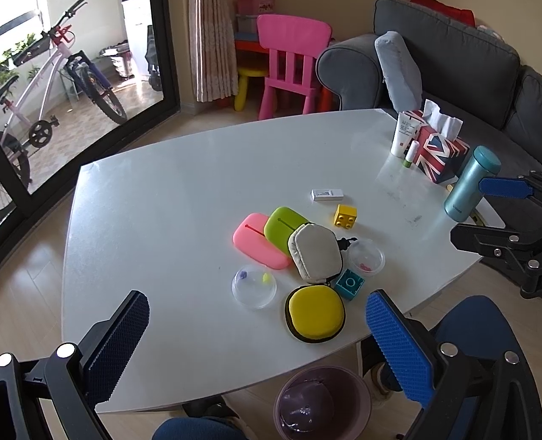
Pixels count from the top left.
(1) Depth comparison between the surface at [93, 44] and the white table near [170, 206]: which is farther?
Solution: surface at [93, 44]
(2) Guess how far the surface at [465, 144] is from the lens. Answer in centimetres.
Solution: 48.0
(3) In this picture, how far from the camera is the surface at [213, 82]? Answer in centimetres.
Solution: 130.3
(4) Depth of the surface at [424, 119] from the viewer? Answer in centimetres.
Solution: 52.8
